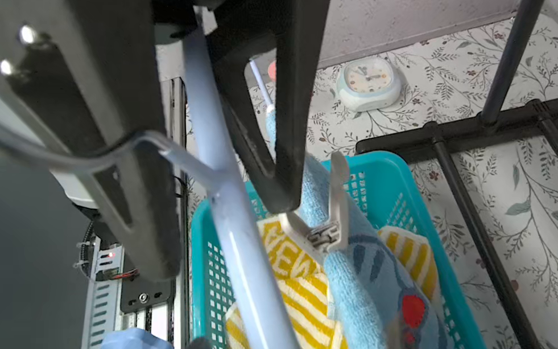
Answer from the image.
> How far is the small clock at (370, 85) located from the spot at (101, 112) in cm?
59.8 cm
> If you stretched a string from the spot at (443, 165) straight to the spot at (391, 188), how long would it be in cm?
It comes to 11.2 cm.
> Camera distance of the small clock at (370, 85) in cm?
It's roughly 63.4 cm from the lens.
